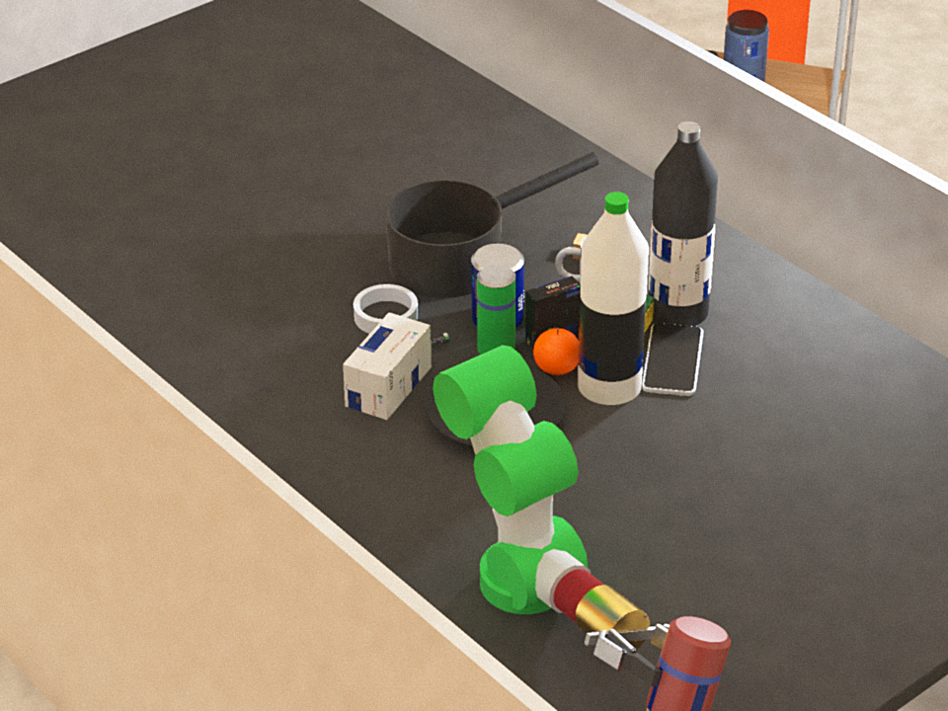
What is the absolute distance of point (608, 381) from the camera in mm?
3113

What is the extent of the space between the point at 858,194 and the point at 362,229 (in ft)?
2.438

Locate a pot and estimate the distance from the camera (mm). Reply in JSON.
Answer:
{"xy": [453, 228], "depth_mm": 3453}

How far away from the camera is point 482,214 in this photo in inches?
134.37

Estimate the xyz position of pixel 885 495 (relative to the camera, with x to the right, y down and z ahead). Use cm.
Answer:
(53.6, 18.2, 298.8)

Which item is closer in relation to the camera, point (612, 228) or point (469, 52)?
point (612, 228)

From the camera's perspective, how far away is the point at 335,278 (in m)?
3.372

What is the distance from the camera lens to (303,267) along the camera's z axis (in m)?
3.396

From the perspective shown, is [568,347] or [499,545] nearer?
[499,545]

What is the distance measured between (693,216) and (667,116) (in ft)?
1.758

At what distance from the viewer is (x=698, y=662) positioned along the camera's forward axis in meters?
2.556

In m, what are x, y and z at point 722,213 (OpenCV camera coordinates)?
(0.395, -0.226, 3.647)

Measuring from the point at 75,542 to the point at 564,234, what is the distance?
85.8 centimetres

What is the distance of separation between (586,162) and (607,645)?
1000mm

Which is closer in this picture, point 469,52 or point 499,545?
point 499,545

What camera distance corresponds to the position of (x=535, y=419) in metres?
3.106

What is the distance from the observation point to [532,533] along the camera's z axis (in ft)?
9.066

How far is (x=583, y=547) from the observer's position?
279.6cm
